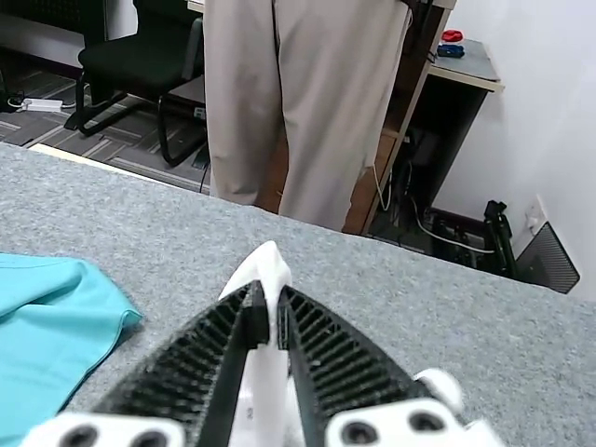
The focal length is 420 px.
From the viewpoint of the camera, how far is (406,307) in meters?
0.47

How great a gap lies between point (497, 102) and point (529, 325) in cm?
94.8

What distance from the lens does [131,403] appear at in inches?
3.19

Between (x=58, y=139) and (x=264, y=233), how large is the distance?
163.1 centimetres

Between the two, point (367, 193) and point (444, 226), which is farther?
point (444, 226)

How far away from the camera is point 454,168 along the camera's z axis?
1.37 m

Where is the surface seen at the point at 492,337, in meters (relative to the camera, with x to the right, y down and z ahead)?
(0.221, 0.128, 0.457)

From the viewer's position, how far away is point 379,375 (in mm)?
89

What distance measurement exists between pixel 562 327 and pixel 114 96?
2.06m

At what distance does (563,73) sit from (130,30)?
1.79m

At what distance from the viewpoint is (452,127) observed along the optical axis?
4.222 feet

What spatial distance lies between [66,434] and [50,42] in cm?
261.7

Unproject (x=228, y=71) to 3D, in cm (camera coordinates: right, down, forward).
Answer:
(-10.2, -26.0, 75.0)

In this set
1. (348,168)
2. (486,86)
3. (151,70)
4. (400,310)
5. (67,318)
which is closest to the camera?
(67,318)

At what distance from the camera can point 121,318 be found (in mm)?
393

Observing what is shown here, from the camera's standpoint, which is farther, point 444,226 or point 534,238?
point 444,226

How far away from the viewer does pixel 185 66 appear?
5.269ft

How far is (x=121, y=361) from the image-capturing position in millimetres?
387

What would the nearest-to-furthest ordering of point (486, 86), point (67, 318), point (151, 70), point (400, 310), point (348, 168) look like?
point (67, 318) < point (400, 310) < point (348, 168) < point (486, 86) < point (151, 70)

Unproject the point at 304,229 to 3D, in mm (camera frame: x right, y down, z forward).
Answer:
(24, 15, 551)

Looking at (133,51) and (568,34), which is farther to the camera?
(133,51)

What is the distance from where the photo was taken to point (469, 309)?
484 millimetres

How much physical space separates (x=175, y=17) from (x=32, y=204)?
5.252 feet
